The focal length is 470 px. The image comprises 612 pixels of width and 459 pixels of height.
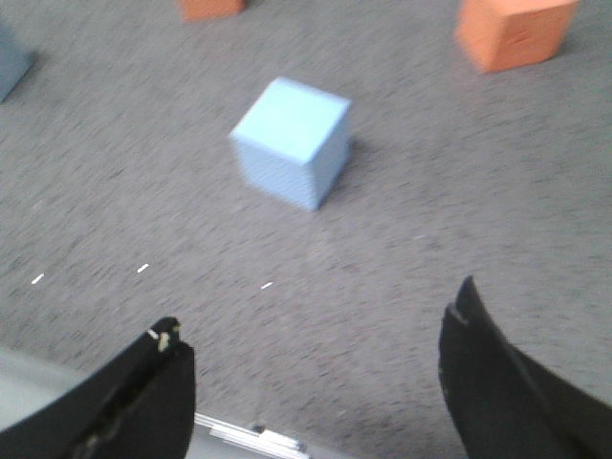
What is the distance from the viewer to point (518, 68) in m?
0.42

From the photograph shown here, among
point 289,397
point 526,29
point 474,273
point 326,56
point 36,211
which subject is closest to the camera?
point 289,397

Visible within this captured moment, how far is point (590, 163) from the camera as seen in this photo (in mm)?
359

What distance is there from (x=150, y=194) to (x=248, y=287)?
11.1cm

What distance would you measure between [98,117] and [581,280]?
0.39 meters

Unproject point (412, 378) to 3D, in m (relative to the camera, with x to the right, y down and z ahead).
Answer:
(0.066, 0.096, 0.284)

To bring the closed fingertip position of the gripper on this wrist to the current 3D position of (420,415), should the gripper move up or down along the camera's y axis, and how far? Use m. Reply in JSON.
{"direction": "down", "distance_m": 0.081}

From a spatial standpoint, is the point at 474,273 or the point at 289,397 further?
the point at 474,273

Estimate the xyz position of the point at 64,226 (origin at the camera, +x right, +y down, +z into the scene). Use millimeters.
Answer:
(-177, 6, 352)

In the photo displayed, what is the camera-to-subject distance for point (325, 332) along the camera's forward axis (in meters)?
0.30

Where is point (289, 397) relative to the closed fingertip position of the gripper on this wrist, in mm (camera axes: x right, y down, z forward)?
(-11, 75, 165)

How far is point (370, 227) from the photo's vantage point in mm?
340

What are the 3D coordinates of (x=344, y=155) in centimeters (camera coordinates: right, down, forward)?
(3.2, -4.9, 36.5)

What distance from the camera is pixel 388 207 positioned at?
0.35 meters

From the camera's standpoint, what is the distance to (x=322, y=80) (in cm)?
42.1

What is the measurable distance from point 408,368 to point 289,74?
0.27 meters

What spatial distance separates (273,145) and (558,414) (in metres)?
0.26

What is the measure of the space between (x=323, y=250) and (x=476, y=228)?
109 millimetres

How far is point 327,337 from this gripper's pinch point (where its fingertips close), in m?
0.19

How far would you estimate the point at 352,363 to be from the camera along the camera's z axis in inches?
11.42

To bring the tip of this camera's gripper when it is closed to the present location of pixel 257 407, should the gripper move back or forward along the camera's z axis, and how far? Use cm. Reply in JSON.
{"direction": "forward", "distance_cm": 16.4}

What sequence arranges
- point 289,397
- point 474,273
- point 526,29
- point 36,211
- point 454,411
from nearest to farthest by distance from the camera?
point 454,411 → point 289,397 → point 474,273 → point 36,211 → point 526,29

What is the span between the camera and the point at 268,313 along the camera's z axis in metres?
0.31

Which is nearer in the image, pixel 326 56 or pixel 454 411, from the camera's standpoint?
pixel 454 411

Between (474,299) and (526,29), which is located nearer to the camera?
(474,299)

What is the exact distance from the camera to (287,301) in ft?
1.03

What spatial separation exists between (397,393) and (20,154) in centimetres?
34.6
